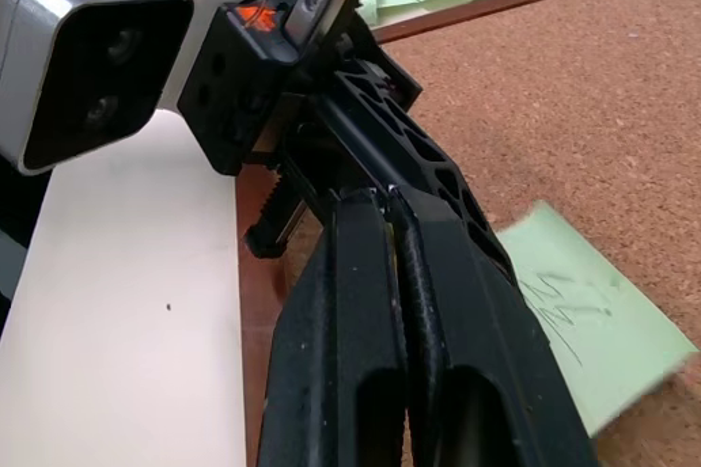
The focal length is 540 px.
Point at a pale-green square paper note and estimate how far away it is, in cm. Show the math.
Position in the image: (588, 310)
Opposite edges: (512, 224), (645, 394)
Size in the image = sqrt((645 - 512)^2 + (394 - 224)^2) = 216 px
Physical size ≈ 6.3 cm
Depth = focal length * physical size / size in the image = 540 * 6.3 / 216 = 15.8 cm
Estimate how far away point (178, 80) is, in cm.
14.5
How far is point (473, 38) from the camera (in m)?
0.30
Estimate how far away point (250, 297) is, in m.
0.19
